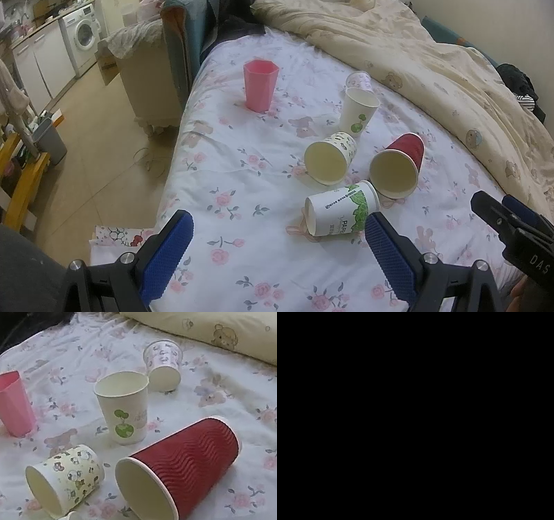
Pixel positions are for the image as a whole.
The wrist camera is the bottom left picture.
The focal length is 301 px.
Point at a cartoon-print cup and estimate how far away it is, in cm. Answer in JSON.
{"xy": [66, 478], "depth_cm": 30.0}
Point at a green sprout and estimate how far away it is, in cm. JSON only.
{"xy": [124, 406], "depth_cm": 35.6}
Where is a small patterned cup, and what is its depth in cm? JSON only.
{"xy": [164, 363], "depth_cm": 45.2}
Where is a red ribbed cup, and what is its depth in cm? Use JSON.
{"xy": [180, 466], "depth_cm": 27.0}
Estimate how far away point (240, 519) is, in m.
0.293
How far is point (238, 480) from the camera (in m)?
0.330
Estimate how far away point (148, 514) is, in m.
0.308
